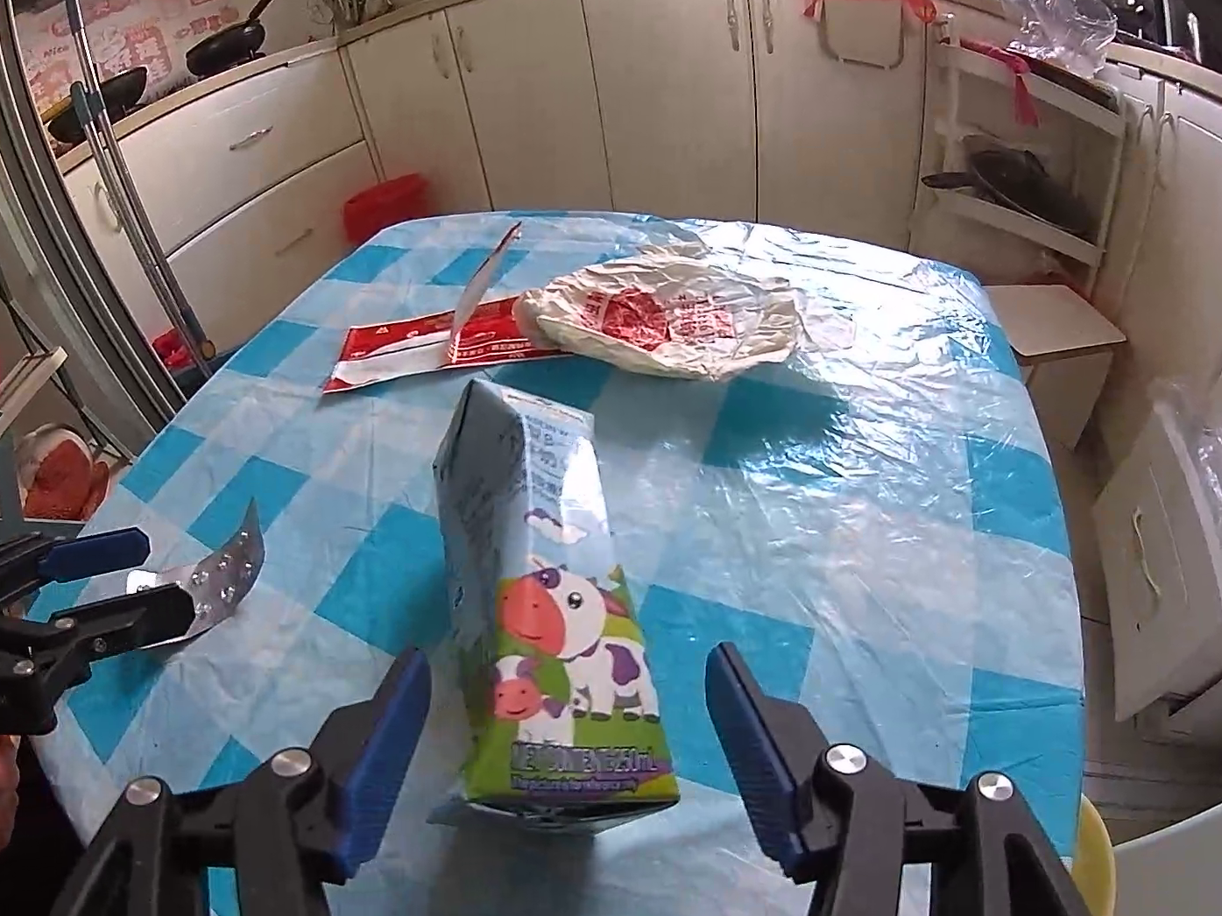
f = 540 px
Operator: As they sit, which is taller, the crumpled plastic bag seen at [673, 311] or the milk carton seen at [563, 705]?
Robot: The milk carton
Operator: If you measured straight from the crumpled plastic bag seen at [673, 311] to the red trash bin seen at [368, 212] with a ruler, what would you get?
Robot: 1.326 m
